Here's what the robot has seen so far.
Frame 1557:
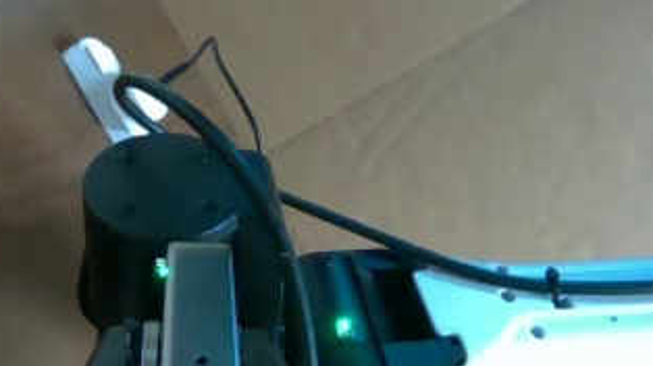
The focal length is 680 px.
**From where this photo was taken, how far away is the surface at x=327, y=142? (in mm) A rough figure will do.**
1046

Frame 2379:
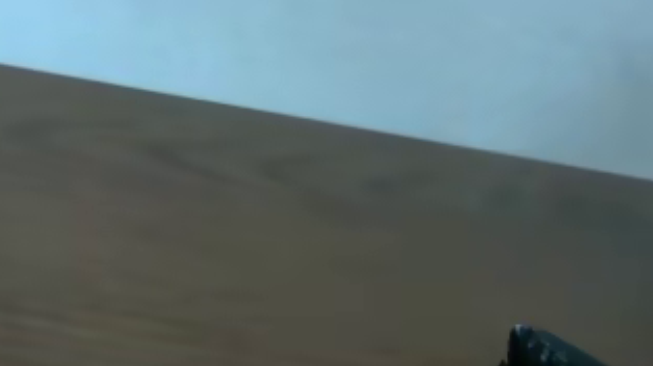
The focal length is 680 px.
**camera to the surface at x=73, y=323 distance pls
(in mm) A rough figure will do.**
353

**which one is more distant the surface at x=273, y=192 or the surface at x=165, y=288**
surface at x=273, y=192

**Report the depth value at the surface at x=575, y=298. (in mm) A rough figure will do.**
596

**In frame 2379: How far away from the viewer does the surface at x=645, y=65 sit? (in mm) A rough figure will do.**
789

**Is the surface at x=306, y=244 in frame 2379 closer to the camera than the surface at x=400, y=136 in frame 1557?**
Yes

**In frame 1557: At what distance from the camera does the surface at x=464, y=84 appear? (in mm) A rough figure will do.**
1005

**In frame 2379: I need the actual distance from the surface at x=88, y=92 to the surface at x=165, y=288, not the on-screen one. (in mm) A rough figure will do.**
232

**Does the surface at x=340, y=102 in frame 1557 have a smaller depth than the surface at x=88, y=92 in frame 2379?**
No

